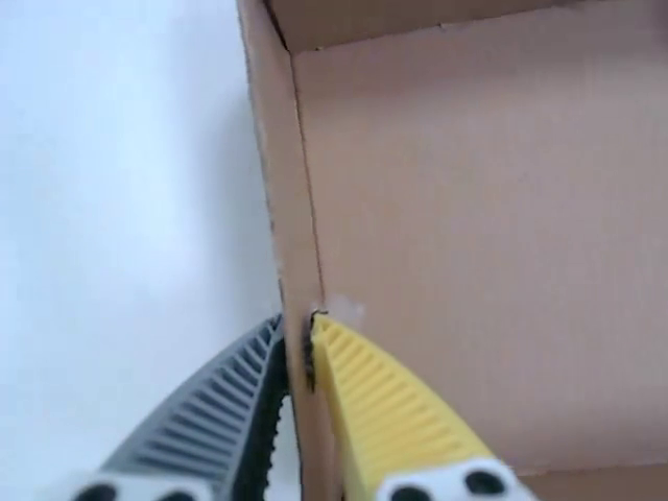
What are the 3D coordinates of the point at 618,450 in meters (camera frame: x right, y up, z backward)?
(0.088, -0.061, -0.143)

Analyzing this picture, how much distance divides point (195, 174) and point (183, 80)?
0.101 feet

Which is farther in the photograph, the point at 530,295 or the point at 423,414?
the point at 530,295

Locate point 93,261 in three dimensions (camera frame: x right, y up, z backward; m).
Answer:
(-0.074, -0.005, -0.153)

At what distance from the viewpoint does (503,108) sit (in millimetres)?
149

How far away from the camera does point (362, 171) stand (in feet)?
0.49

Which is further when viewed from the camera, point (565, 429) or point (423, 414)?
point (565, 429)

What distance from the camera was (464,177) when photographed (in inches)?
5.84

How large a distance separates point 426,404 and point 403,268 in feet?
0.19

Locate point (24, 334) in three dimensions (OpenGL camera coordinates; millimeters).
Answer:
(-98, -29, -155)

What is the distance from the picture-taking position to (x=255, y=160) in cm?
14.9

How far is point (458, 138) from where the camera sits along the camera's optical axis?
5.91 inches

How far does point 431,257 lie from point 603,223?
2.08 inches

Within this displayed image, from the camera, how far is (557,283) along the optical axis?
5.69 inches

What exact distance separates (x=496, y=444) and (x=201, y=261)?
0.351 ft

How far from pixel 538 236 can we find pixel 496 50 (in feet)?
0.20

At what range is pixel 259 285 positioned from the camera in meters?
0.15

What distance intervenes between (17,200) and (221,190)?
0.222 ft

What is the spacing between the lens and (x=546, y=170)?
14.6 centimetres

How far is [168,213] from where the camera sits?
151mm

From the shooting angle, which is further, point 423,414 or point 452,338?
point 452,338
